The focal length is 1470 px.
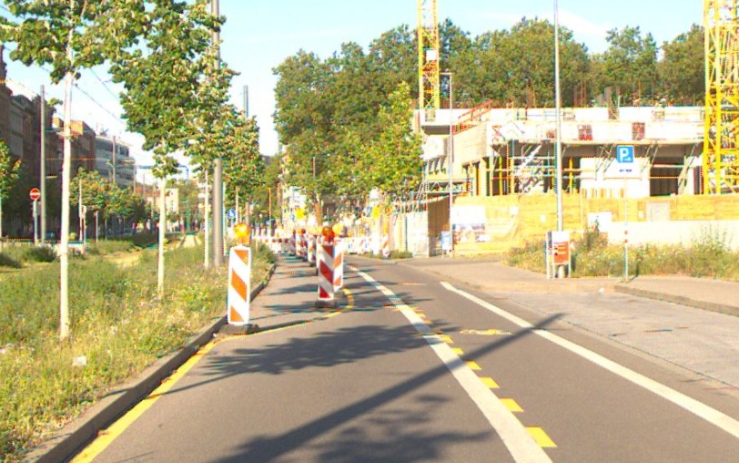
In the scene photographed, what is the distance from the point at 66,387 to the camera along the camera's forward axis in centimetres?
1238

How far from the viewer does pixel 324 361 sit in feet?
55.7

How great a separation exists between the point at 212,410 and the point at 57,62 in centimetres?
694

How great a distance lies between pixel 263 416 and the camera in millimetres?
12020

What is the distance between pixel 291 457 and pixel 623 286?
25471mm

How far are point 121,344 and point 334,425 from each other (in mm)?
5658

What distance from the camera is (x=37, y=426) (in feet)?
33.6

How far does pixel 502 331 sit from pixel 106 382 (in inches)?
402

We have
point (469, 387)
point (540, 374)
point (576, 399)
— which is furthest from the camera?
point (540, 374)

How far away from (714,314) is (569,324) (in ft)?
8.33

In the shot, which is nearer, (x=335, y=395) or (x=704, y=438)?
(x=704, y=438)

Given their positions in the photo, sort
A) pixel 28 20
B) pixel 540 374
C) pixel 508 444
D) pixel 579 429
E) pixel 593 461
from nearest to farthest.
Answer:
pixel 593 461 < pixel 508 444 < pixel 579 429 < pixel 540 374 < pixel 28 20

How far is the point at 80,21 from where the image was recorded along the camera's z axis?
1807 centimetres

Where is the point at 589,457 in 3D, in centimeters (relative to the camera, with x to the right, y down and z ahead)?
(151, 147, 1002)

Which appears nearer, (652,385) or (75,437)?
(75,437)

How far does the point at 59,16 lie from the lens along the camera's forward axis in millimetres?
18229

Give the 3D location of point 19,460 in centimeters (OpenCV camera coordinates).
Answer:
(-211, 132, 900)

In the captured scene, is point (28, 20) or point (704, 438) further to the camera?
point (28, 20)

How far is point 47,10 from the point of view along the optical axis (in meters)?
18.0

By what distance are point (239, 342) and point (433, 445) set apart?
9.59m

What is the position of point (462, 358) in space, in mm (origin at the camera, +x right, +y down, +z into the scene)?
(1115, 1451, 17593)

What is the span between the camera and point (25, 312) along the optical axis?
18.8 m

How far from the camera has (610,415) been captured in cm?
1216
